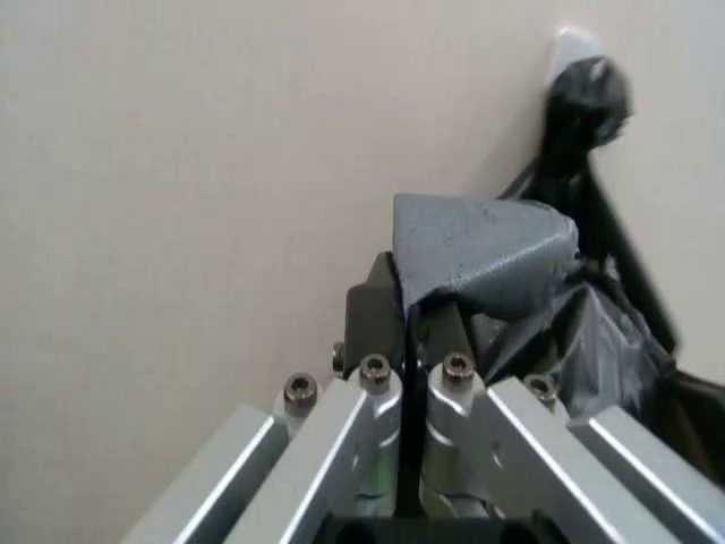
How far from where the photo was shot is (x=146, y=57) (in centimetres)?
29.3

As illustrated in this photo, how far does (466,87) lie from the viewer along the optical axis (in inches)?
14.19

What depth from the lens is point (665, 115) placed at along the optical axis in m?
0.424

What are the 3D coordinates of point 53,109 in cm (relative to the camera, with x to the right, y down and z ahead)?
(-24.1, -9.6, 28.4)

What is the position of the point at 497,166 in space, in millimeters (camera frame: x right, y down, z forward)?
(143, -85, 385)

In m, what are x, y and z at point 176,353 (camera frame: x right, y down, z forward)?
(-0.175, 0.056, 0.345)

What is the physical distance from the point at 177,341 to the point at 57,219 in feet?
0.398

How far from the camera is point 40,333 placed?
0.314 meters

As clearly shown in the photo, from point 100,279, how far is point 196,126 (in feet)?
0.430

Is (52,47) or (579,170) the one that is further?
(579,170)

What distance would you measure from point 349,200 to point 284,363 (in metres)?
0.139

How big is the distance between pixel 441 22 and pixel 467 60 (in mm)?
38

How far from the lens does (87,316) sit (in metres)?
0.320

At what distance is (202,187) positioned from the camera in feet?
1.057

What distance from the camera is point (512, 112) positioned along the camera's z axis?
377mm

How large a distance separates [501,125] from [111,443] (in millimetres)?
451

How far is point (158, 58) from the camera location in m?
0.295

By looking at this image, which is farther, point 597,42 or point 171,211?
point 597,42

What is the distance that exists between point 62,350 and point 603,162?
570mm

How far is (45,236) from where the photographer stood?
300 mm

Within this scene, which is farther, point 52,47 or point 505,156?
point 505,156
